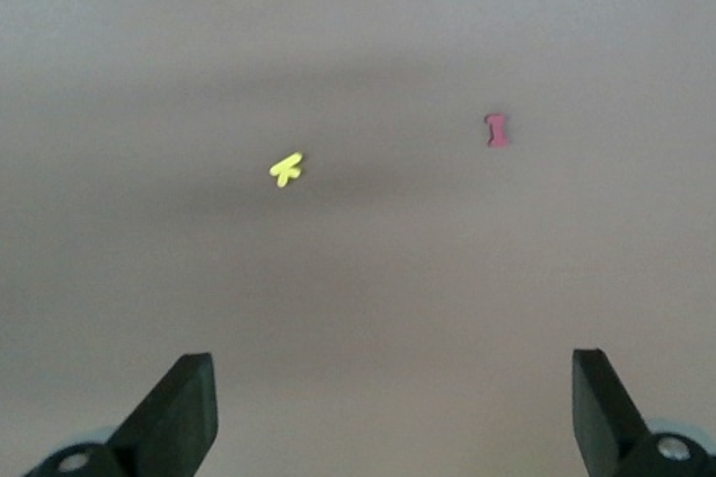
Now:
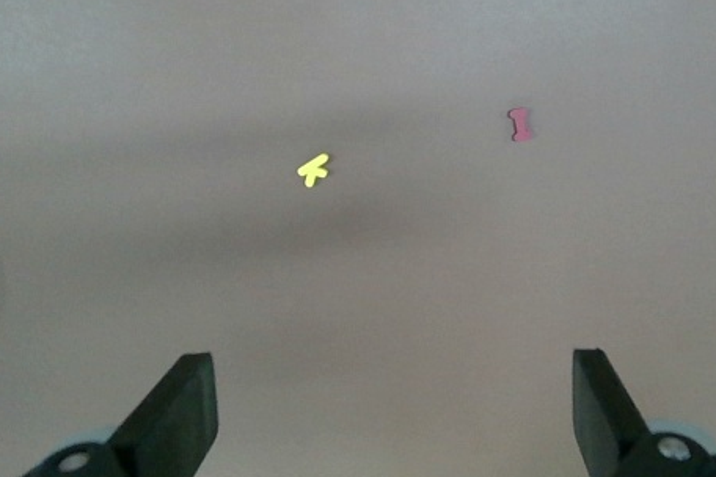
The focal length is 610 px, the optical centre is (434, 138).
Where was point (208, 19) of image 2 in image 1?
[180, 13]
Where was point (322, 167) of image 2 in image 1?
[295, 166]
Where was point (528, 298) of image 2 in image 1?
[501, 303]
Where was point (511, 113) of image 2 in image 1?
[488, 119]
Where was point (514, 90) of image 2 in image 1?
[492, 94]
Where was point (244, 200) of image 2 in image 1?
[217, 196]
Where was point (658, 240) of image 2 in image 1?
[635, 250]
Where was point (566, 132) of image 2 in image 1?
[544, 139]
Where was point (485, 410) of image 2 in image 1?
[456, 409]
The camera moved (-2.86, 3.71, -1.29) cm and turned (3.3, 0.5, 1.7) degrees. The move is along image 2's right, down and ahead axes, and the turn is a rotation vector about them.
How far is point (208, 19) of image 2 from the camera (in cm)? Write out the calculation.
Match in image 1: (180, 13)
Lens distortion: small
Corrected for the turn = (180, 13) rotated by (-3.3, -0.5, -1.7) degrees = (173, 56)
Shift in y = 56 − 19 = 37 px
Pixels from centre = 56 − 138 = -82 px
Depth = (focal length × move down − pixels from centre × move ahead) / shift = (610 × 3.71 − (-82) × (-1.29)) / 37 = (2263.1 − 105.78) / 37 = 2157.32 / 37 = 58.3 cm
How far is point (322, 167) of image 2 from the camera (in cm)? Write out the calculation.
Match in image 1: (295, 166)
Lens distortion: small
Corrected for the turn = (295, 166) rotated by (-3.3, -0.5, -1.7) degrees = (290, 206)
Shift in y = 206 − 167 = 39 px
Pixels from centre = 206 − 138 = 68 px
Depth = (focal length × move down − pixels from centre × move ahead) / shift = (610 × 3.71 − 68 × (-1.29)) / 39 = (2263.1 − (-87.72)) / 39 = 2350.82 / 39 = 60.3 cm
